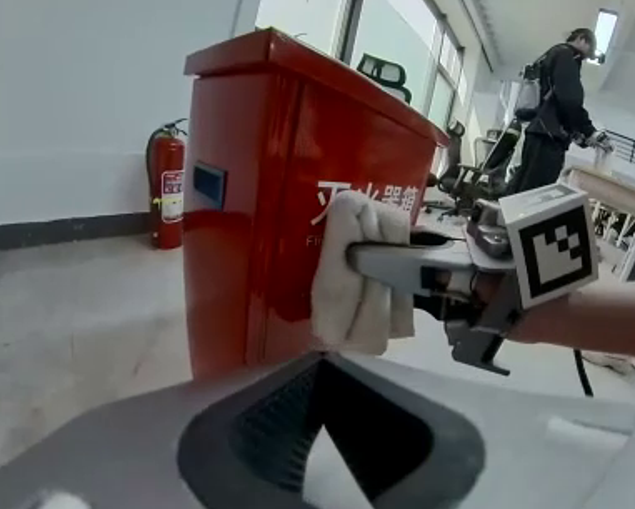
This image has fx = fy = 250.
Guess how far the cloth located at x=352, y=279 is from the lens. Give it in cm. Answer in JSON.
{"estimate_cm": 22}
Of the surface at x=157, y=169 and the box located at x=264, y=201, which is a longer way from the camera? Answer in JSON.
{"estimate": "surface at x=157, y=169"}
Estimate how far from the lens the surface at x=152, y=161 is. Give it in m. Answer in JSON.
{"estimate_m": 0.74}
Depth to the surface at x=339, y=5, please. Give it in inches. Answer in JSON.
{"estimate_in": 54}
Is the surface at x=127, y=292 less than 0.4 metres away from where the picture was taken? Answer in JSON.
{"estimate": false}
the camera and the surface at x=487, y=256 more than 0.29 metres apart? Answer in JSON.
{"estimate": false}
